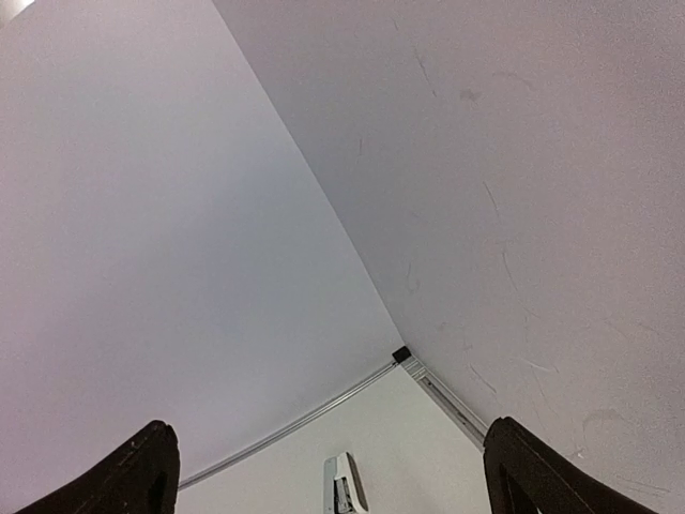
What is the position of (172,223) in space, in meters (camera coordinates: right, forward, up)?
(-0.246, 0.523, 0.052)

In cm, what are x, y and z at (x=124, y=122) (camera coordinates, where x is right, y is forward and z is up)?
(-31.6, 46.9, 20.3)

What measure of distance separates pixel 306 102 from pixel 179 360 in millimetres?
458

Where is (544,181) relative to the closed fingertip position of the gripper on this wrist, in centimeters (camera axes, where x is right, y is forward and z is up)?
(8.6, 4.2, 8.3)

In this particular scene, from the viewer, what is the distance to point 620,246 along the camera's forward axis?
11.2 cm

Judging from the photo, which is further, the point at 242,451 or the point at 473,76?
the point at 242,451

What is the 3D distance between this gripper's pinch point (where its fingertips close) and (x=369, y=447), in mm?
442

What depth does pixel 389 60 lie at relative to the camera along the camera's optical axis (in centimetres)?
18.8

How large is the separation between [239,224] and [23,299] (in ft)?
1.37

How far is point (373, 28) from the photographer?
0.18 meters

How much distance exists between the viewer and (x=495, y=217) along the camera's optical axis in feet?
0.62

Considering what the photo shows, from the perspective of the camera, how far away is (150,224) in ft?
1.69

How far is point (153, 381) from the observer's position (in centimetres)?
56.8

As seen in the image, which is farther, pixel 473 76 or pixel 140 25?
pixel 140 25

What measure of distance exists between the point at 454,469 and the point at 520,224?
0.34m

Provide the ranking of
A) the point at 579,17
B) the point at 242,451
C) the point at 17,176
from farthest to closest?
the point at 242,451 → the point at 17,176 → the point at 579,17

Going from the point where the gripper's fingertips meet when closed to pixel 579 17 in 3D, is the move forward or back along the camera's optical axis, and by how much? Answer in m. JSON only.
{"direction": "back", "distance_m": 0.018}

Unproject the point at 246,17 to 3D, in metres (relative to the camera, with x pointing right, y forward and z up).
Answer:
(-0.104, 0.367, 0.285)

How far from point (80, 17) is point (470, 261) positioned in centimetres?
64.5

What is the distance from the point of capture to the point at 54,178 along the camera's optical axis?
1.492 feet

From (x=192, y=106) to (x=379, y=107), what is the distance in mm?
373

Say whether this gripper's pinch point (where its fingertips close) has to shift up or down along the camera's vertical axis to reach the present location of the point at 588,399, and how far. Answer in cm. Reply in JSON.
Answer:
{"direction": "down", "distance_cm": 3.7}

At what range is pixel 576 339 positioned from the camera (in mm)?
169

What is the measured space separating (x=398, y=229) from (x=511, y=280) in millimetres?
161

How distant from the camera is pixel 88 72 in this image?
43.1cm

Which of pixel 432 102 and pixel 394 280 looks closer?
pixel 432 102

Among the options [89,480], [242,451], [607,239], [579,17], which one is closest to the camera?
[89,480]
